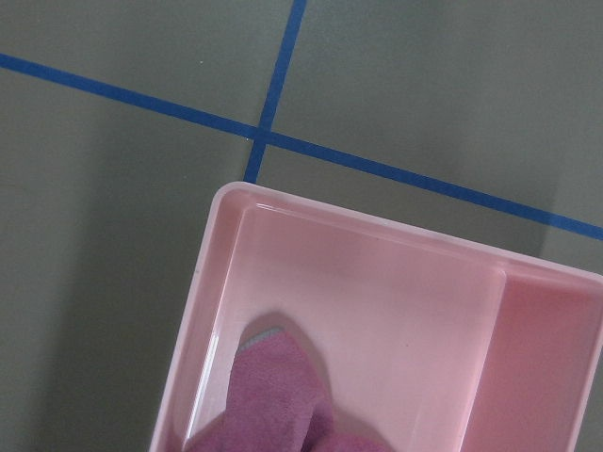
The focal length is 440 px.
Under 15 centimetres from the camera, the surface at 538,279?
No.
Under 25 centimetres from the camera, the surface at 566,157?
No.
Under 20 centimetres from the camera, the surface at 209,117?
No.
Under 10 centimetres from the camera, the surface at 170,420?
No.
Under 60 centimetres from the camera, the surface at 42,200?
Yes.
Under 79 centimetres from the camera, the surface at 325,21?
Yes.
